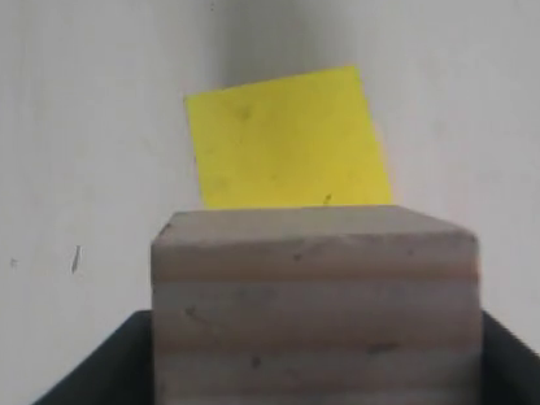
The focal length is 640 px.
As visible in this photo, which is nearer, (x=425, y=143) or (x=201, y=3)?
(x=425, y=143)

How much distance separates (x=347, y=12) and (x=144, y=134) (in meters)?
0.141

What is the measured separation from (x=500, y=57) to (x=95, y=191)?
246 mm

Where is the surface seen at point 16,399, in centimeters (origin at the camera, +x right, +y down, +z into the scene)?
(-12.6, 9.8, 33.3)

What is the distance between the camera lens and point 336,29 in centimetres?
38.0

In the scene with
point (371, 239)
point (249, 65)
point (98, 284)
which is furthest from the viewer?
point (249, 65)

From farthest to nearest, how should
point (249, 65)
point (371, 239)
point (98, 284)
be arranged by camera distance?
1. point (249, 65)
2. point (98, 284)
3. point (371, 239)

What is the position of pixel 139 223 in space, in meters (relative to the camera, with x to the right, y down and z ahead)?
(-0.071, 0.012, 0.354)

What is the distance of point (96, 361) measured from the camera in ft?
0.323

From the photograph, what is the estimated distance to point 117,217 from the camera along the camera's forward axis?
13.98 inches

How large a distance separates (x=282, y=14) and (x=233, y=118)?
19.0 cm

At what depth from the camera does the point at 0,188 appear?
0.361m

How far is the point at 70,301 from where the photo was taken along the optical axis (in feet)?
1.130

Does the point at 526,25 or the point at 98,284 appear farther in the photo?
the point at 526,25

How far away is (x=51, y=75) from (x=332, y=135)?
228 mm

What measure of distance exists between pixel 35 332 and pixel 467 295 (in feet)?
0.942

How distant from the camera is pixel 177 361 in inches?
4.00

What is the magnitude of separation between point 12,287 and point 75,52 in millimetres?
139

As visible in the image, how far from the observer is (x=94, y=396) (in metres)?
0.088

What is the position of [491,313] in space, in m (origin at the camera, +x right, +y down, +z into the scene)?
(0.117, 0.058, 0.335)

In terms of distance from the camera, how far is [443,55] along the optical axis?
0.373 metres

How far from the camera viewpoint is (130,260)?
349 millimetres
